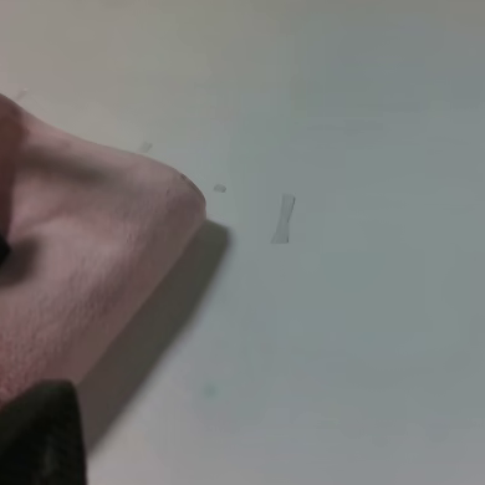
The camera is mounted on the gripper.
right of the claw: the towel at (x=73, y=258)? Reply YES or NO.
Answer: NO
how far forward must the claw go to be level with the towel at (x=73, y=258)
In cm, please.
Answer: 26.5 centimeters
